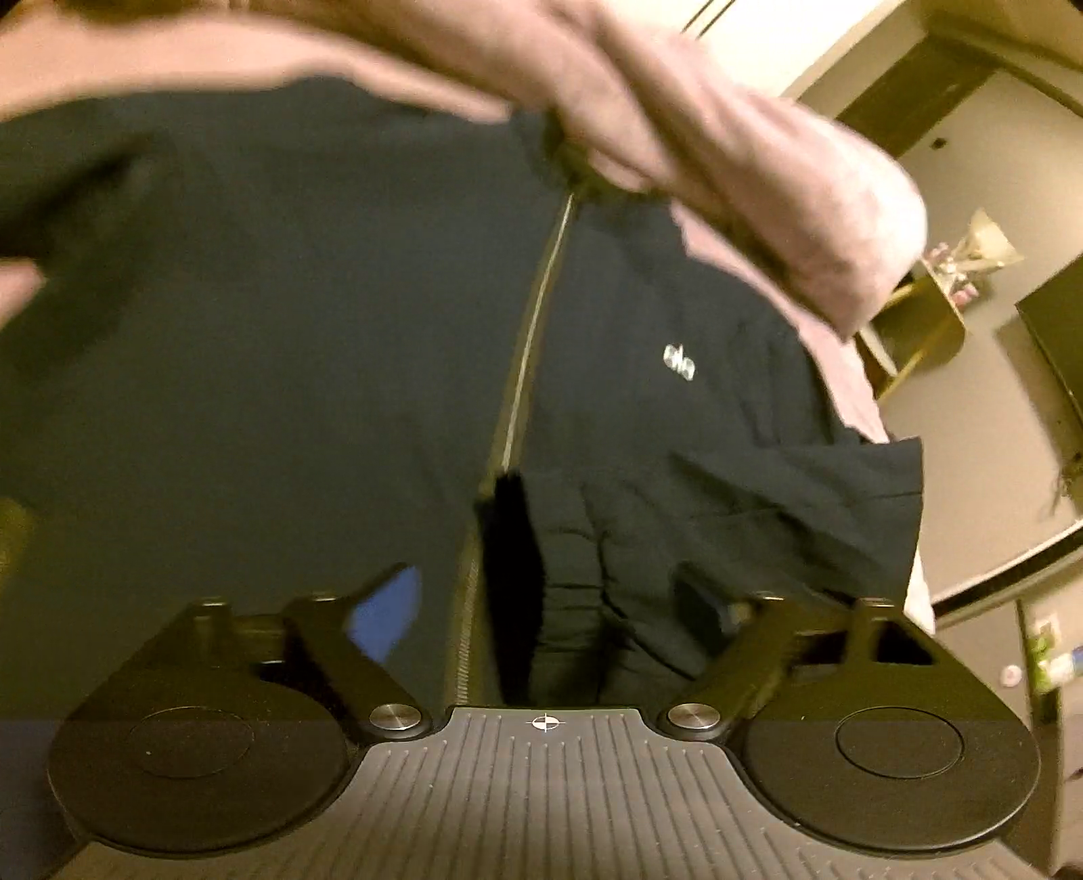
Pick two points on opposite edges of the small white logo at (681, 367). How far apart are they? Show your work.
Actual span ≈ 2.8 cm
Endpoints: (667, 345), (691, 381)
Span in the image = √((691 - 667)² + (381 - 345)²) = 43 px
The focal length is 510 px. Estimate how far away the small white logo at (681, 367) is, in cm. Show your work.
Distance = focal length × actual span / span in the image = 510 × 2.8 / 43 = 33.2 cm
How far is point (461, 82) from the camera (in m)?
0.44
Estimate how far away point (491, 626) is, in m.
0.17
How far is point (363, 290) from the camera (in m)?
0.21
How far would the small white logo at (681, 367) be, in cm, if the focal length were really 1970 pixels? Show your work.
Distance = focal length × actual span / span in the image = 1970 × 2.8 / 43 = 128.3 cm
